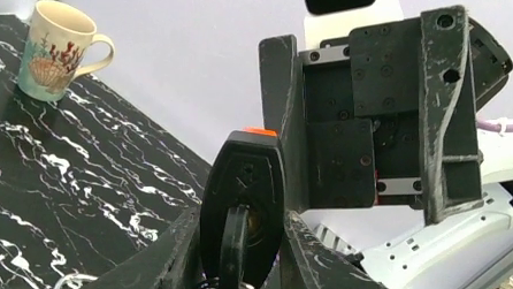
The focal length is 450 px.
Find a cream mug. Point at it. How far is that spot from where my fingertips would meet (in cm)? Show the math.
Where the fingertips would meet: pixel (239, 221), depth ≈ 14.9 cm
Cream mug: pixel (61, 31), depth ≈ 65.4 cm
Forward = object depth - fingertip depth = 65.4 - 14.9 = 50.5 cm
Right of the fingertips ≈ -26.8 cm
Down from the fingertips ≈ -21.2 cm
Distance = sqrt(forward^2 + right^2 + down^2) = sqrt(50.5^2 + (-26.8)^2 + (-21.2)^2) = 61.0 cm
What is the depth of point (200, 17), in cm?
84.4
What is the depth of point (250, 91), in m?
0.858
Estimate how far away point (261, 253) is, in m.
0.129
